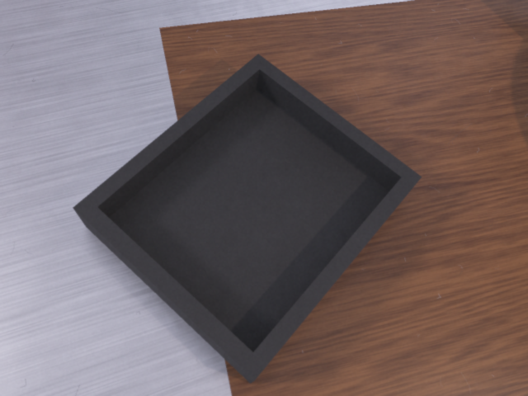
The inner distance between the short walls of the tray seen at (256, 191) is 13 centimeters.
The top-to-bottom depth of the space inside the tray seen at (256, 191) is 2 centimeters.
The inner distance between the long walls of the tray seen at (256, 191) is 11 centimeters.
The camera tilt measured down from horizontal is 65 deg.
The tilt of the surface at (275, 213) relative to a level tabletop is 0 deg.
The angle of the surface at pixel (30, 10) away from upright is 90 deg.
